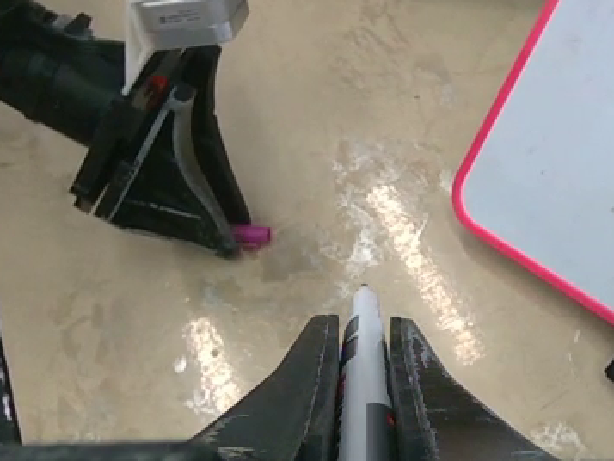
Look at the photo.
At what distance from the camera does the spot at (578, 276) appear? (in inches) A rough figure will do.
Approximately 14 inches.

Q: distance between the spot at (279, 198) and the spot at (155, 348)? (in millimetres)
Approximately 126 millimetres.

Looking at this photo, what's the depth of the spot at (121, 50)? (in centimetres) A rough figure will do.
Approximately 37 centimetres.

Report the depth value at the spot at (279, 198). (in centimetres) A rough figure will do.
Approximately 46 centimetres.

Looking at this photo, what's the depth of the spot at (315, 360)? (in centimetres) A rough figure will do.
Approximately 11 centimetres.

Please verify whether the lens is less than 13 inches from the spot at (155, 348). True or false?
False.

